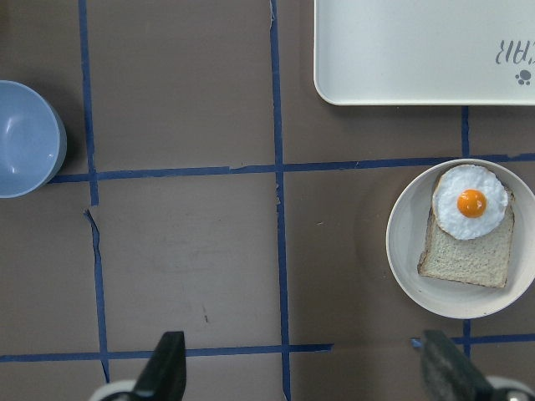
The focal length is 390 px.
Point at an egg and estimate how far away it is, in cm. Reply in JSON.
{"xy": [471, 198], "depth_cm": 46.6}
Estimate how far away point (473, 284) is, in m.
0.491
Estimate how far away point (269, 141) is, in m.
0.494
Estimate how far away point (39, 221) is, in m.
0.500
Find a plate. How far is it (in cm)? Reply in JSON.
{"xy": [448, 298], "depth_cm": 49.8}
